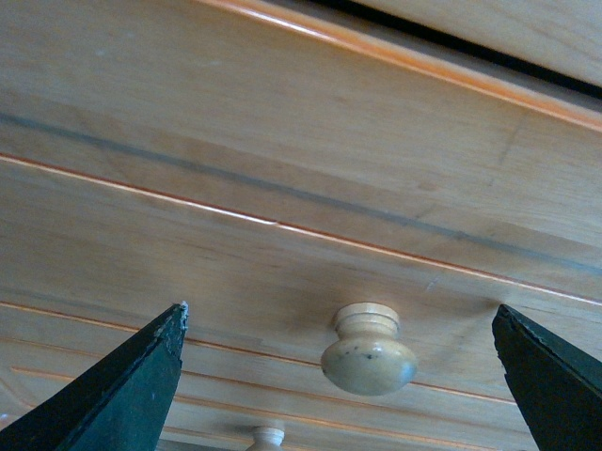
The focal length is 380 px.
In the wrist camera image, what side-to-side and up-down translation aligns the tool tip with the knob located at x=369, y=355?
right 0.009 m and down 0.004 m
